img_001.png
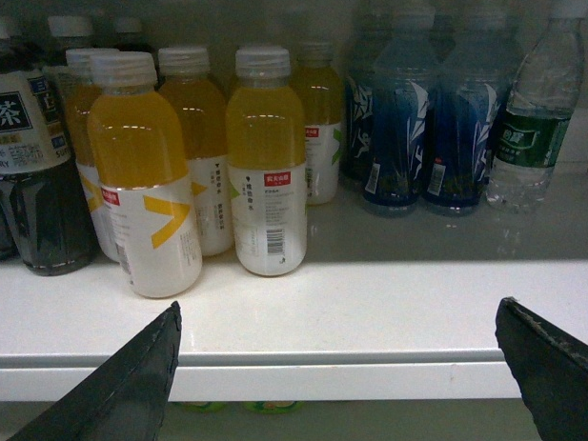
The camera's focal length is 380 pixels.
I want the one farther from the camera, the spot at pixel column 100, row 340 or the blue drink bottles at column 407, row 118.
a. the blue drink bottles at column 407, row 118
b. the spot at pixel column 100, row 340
a
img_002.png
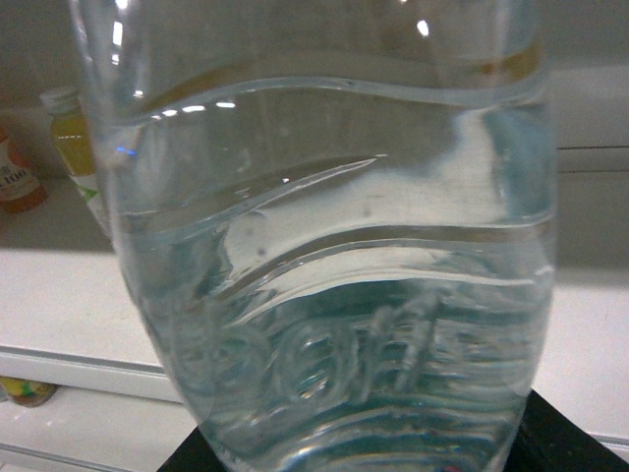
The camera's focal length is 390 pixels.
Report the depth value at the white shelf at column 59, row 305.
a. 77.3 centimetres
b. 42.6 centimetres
b
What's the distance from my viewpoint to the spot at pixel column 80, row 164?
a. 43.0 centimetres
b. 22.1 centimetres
a
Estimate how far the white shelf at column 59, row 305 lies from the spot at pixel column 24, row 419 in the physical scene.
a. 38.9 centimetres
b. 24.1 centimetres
a
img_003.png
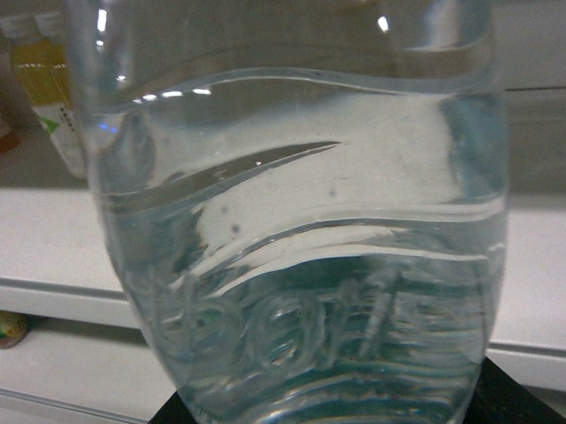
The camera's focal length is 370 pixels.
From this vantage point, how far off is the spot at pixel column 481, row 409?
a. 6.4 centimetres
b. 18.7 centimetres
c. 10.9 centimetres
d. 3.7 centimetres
a
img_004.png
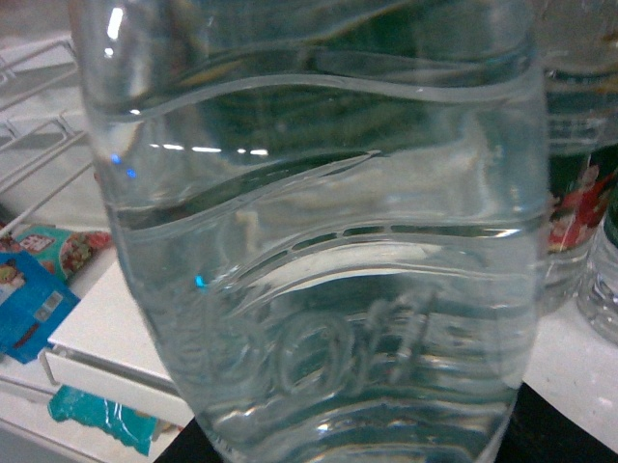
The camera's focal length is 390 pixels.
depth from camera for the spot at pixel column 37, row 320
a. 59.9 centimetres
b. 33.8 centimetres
a
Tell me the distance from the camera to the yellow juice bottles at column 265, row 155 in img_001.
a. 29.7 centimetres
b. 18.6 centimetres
a
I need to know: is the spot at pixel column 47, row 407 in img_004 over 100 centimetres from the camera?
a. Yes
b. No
b
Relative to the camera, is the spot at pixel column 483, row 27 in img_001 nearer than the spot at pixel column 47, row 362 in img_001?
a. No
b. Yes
a
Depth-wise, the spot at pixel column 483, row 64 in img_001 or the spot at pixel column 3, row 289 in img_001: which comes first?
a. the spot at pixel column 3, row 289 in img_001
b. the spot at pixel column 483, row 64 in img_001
a
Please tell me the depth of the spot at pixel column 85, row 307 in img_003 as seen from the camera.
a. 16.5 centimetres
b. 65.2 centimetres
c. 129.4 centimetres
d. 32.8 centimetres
d
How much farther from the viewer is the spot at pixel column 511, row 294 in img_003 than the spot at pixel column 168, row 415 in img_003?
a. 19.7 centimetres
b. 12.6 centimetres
a
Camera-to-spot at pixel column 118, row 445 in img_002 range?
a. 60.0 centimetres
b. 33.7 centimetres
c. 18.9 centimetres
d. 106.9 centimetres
a
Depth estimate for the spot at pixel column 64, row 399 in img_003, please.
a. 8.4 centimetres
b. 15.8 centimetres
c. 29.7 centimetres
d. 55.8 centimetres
d
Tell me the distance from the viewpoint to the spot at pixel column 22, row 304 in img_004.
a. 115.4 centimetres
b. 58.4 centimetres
b
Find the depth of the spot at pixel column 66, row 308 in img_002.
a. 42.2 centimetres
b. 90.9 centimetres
a
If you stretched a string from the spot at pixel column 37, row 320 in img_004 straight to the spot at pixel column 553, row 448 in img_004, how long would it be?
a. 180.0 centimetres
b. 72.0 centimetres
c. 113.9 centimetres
b
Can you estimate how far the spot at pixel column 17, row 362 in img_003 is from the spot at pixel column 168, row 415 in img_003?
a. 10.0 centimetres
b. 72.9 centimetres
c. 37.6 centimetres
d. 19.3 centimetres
b
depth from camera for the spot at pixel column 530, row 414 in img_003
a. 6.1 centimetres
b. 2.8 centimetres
a
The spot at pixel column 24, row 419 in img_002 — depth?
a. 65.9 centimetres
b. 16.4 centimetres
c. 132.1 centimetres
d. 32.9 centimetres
a
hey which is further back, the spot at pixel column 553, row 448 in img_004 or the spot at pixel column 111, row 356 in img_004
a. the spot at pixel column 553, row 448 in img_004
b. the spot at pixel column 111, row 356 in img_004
b
